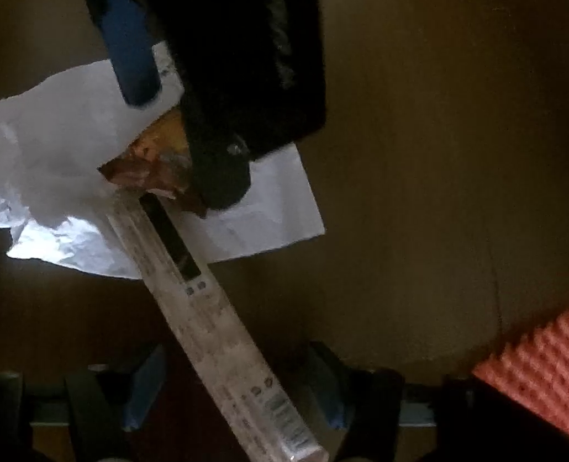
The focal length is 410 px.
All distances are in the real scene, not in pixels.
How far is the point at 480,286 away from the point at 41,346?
19.1 cm

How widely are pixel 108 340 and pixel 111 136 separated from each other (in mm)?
89

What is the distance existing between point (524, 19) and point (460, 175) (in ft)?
0.50

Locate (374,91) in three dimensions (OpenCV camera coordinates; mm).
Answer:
(42, -64, 178)

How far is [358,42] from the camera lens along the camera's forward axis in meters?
0.18

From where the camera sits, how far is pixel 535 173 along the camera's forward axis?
0.18 metres

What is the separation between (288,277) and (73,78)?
14.4 centimetres

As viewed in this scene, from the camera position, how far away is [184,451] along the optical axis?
0.466ft

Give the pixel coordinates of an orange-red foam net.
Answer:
(567, 375)

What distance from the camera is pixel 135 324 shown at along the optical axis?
153mm

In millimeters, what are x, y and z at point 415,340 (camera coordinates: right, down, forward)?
(53, 43, 155)

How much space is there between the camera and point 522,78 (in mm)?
196

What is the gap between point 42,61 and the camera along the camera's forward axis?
0.18m

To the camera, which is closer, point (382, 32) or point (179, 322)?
point (179, 322)

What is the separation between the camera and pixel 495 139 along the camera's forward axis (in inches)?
7.12

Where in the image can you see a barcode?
[286,420]

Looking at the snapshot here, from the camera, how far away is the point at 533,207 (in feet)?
0.57

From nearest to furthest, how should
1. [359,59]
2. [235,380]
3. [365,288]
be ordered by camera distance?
[235,380] < [365,288] < [359,59]

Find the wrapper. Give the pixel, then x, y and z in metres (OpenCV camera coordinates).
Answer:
(151, 149), at (-0.048, -0.030, 0.142)

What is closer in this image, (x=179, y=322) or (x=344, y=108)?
(x=179, y=322)

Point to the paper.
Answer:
(42, 166)
